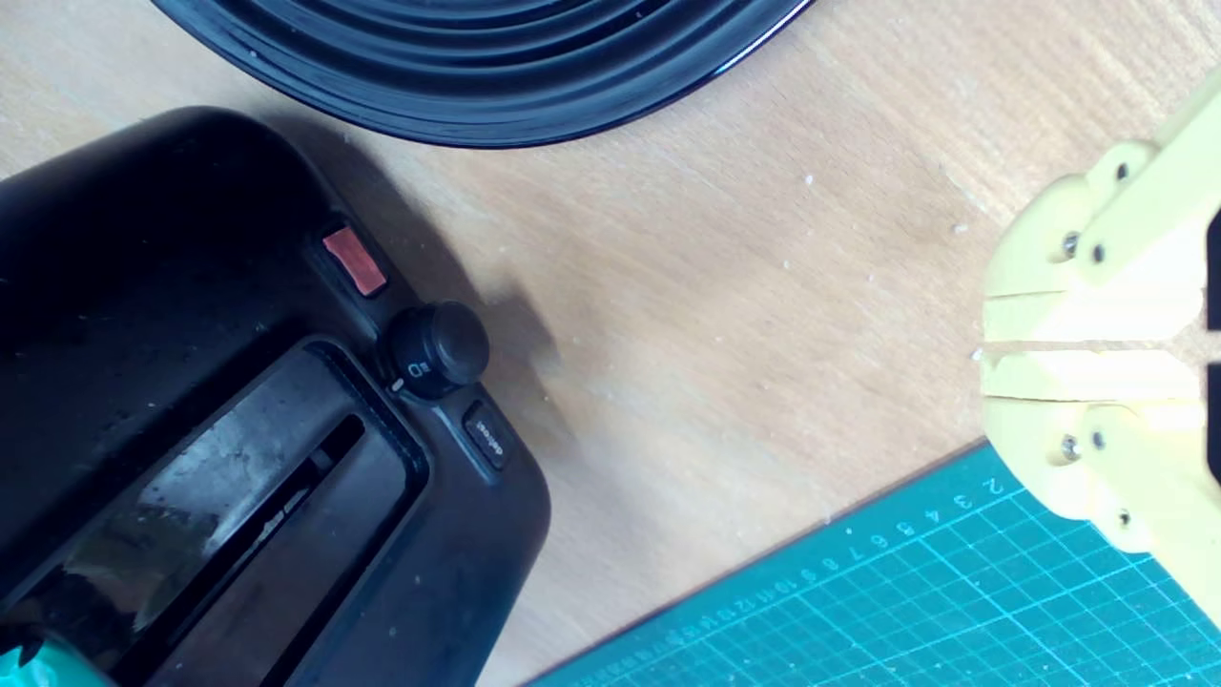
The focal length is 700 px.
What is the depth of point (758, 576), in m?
0.372
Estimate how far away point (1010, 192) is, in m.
0.236
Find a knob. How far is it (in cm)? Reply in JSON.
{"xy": [439, 335], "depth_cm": 25.9}
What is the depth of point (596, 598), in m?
0.430
